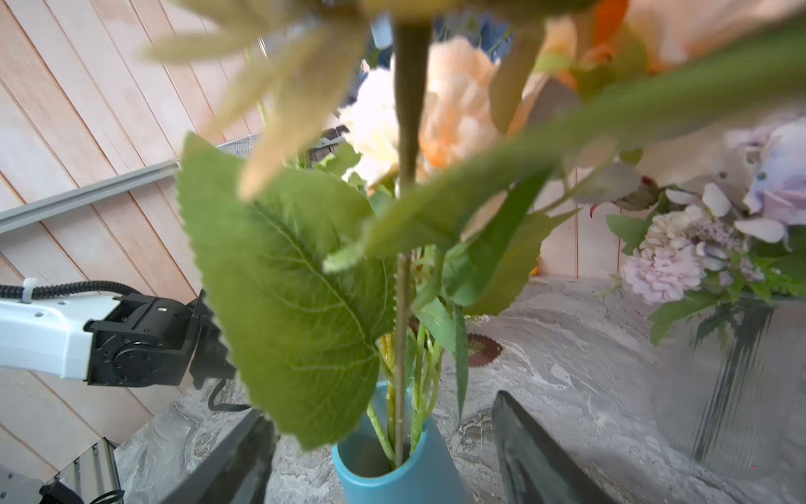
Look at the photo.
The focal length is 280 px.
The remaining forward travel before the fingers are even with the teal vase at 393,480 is 26 mm.
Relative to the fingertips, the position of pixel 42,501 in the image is lower.
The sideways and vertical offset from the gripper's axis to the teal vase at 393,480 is 7 mm right and 98 mm down.
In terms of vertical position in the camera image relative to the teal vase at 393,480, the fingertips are further up.
